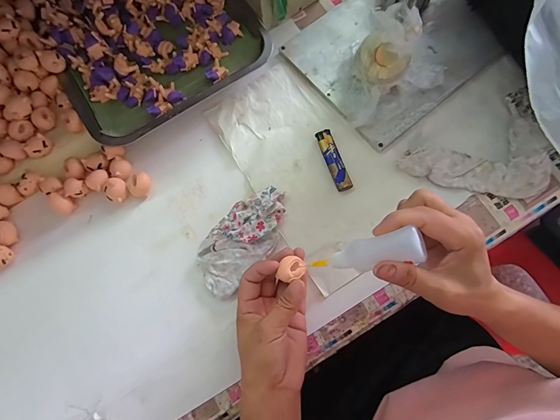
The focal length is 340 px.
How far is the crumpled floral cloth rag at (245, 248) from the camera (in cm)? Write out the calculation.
Opposite edges: (284, 195), (204, 280)
True span ~ 13.9 cm
Apparent span = sqrt((284 - 204)**2 + (280 - 195)**2) = 117 px
Depth = focal length * true span / apparent span = 340 * 13.9 / 117 = 40.4 cm
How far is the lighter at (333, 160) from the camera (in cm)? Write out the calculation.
Opposite edges: (321, 130), (346, 190)
True span ~ 8.1 cm
Apparent span = sqrt((346 - 321)**2 + (190 - 130)**2) = 65 px
Depth = focal length * true span / apparent span = 340 * 8.1 / 65 = 42.4 cm
